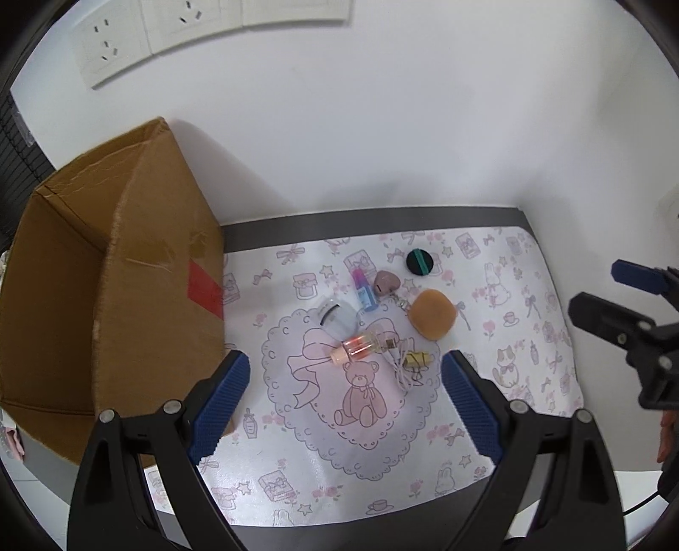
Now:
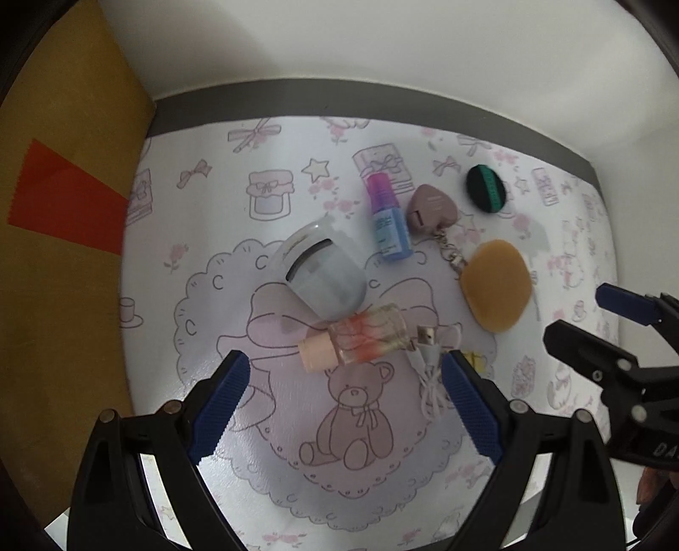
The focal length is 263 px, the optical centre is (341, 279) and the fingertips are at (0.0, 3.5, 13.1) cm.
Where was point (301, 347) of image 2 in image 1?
[332, 357]
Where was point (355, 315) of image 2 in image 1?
[353, 338]
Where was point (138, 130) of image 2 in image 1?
[220, 248]
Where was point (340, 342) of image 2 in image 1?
[349, 352]
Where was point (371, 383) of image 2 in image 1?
[367, 373]
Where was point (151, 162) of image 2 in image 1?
[231, 268]
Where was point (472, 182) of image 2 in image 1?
[409, 261]
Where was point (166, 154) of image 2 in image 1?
[241, 264]
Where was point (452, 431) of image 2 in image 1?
[422, 400]
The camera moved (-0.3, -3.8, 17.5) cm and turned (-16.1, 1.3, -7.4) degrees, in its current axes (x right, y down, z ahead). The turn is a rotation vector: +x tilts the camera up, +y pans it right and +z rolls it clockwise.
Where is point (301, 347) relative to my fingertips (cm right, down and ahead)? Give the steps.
In image 1: (332, 357)
Lens distortion: small
Without the rotation = (332, 357) rotated by (16.1, -1.3, 7.4) degrees = (322, 279)
Parallax in y = 279 − 347 = -68 px
Pixels from centre = 279 − 279 = 0 px
Depth = (focal length × move down − pixels from centre × move ahead) ÷ parallax = (263 × (-3.8) − 0 × 17.5) ÷ (-68) = (-999.4 − 0) ÷ (-68) = -999.4 ÷ (-68) = 14.7 cm
Right of the camera = (x − centre x) × depth ÷ focal length = (301 − 341) × 14.7 ÷ 263 = -2.2 cm
Down from the camera = (y − centre y) × depth ÷ focal length = (347 − 279) × 14.7 ÷ 263 = 3.8 cm
From the fingertips = (right, down, depth) − fingertips = (-2.2, 3.8, 14.7) − (0.0, 3.5, 13.1) = (-2.2, 0.3, 1.6) cm
Between the fingers? no
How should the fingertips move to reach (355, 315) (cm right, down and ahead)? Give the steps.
In image 1: (353, 338)
Lens distortion: small
Without the rotation = (353, 338) rotated by (16.1, -1.3, 7.4) degrees = (344, 264)
Parallax in y = 264 − 315 = -51 px
Pixels from centre = 264 − 279 = -15 px
Depth = (focal length × move down − pixels from centre × move ahead) ÷ parallax = (263 × (-3.8) − (-15) × 17.5) ÷ (-51) = (-999.4 − (-262.5)) ÷ (-51) = -736.9 ÷ (-51) = 14.4 cm
Right of the camera = (x − centre x) × depth ÷ focal length = (355 − 341) × 14.4 ÷ 263 = 0.8 cm
Down from the camera = (y − centre y) × depth ÷ focal length = (315 − 279) × 14.4 ÷ 263 = 2.0 cm
From the fingertips = (right, down, depth) − fingertips = (0.8, 2.0, 14.4) − (0.0, 3.5, 13.1) = (0.8, -1.5, 1.3) cm
Between the fingers? no
